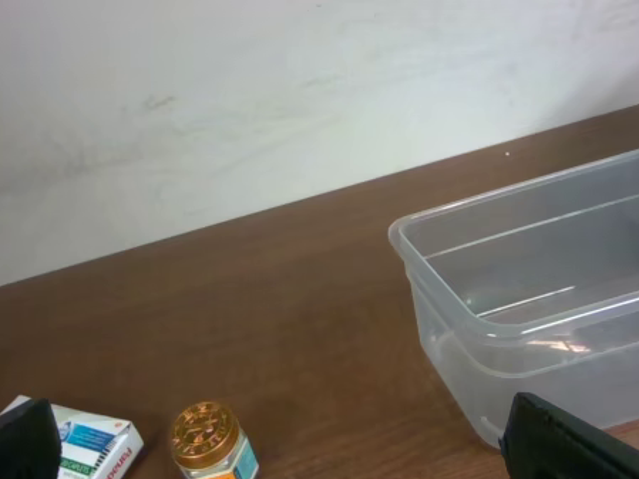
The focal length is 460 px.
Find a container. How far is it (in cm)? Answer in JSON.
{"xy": [577, 296], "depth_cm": 35.0}
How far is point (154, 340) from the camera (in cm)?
43.5
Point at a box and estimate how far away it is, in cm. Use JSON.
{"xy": [100, 438], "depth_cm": 30.1}
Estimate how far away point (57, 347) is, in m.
0.46
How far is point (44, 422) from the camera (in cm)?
9.0
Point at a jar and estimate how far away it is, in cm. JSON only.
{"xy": [209, 442], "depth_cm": 25.3}
